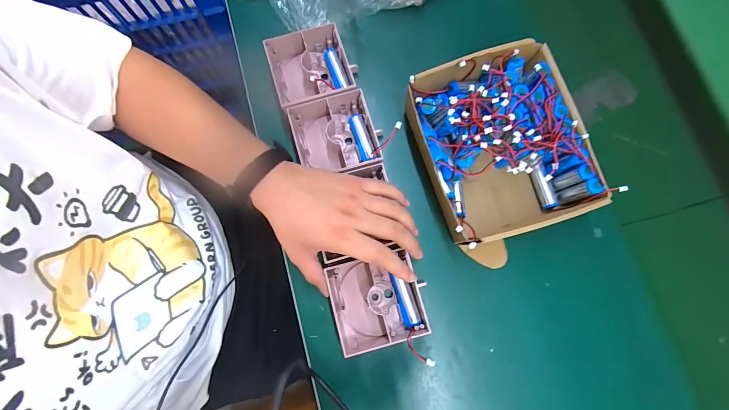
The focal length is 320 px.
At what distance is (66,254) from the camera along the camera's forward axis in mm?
278

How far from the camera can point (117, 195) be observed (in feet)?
1.102

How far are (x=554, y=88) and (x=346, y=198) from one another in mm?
289

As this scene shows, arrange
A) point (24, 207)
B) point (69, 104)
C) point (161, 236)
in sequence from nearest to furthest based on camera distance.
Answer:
point (24, 207), point (69, 104), point (161, 236)

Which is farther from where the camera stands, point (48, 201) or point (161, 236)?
point (161, 236)

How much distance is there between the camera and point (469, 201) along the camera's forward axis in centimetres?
43.4

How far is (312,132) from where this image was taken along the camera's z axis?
453 millimetres

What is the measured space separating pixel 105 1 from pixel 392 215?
0.505 m

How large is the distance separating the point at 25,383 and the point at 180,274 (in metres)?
0.165

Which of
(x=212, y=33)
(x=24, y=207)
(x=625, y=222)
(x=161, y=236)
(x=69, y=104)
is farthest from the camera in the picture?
(x=212, y=33)

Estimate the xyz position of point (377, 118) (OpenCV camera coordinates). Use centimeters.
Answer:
(2.0, -12.7, 47.2)

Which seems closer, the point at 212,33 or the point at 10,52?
the point at 10,52

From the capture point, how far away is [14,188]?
0.759 ft

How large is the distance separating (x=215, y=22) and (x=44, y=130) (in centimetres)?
36.9

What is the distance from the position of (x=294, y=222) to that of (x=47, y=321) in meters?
0.209

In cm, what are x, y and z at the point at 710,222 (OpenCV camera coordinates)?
(48.5, 2.4, 44.9)

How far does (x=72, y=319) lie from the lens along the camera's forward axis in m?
0.278

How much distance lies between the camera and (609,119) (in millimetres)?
464

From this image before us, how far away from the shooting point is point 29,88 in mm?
256

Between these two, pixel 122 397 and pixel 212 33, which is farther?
pixel 212 33

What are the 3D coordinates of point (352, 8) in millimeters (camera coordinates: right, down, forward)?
(-17, -284, 461)

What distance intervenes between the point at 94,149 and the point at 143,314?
0.590 feet

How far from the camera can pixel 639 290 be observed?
40.1cm
